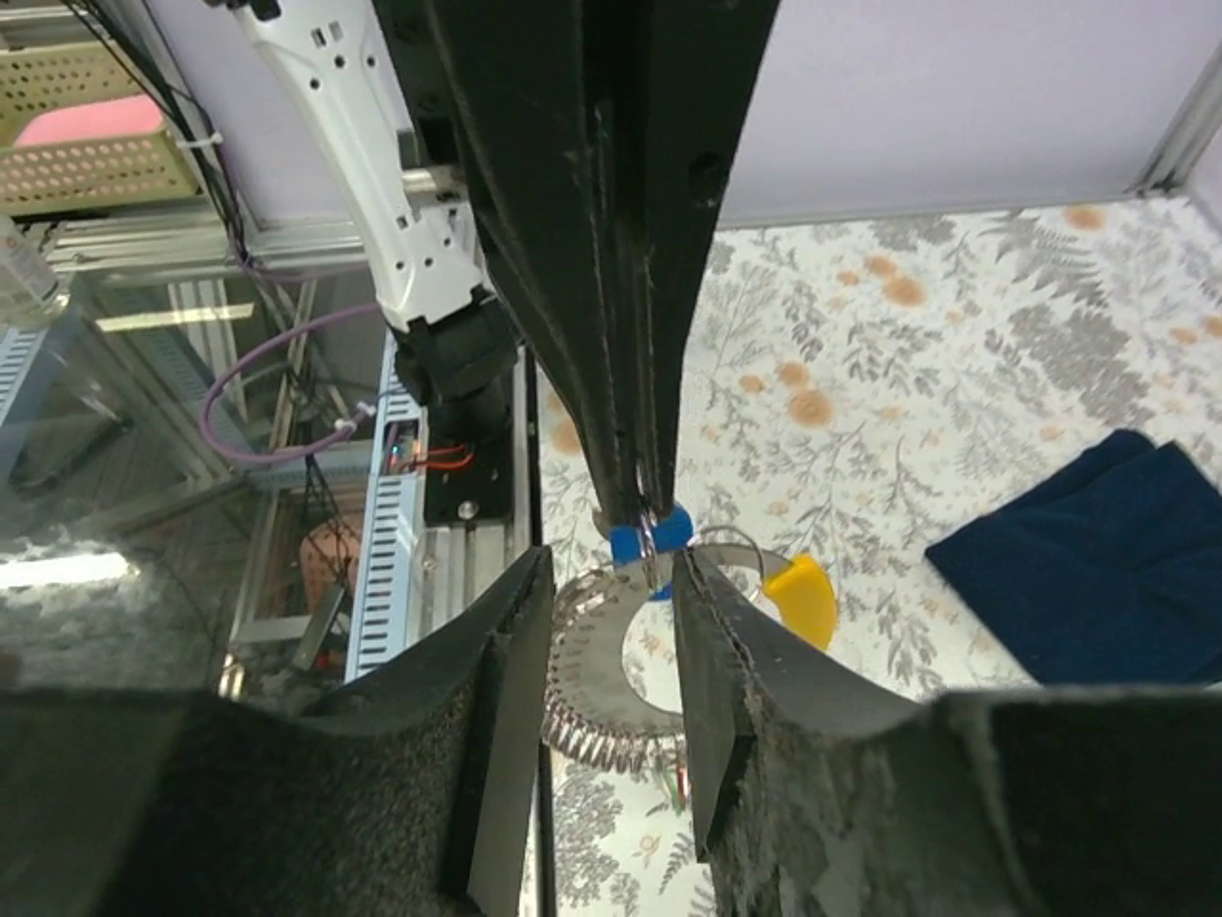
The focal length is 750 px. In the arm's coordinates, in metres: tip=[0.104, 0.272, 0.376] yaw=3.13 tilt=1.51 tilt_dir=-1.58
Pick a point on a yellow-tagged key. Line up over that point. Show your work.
Yellow-tagged key: pixel (812, 591)
Going straight down, the gripper lands at: (640, 861)
Offset right in the image ≈ 0.053 m
Offset up in the image ≈ 0.023 m
Image right, in the arm's axes = (cos(yaw), sin(yaw)) = (cos(3.13), sin(3.13)) = (-1.000, 0.012)
Image up, in the arm's axes = (-sin(yaw), cos(yaw)) = (-0.012, -1.000)
Move = offset right × image right + offset up × image up = 0.053 × (-1.000, 0.012) + 0.023 × (-0.012, -1.000) = (-0.053, -0.022) m
Target = tip + move = (0.104, 0.272) + (-0.053, -0.022) = (0.051, 0.250) m
Length of the move = √((-0.053)² + (-0.022)²) = 0.057 m
Lined up to begin with (within 0.02 m)? 0.057 ≥ 0.02, so no
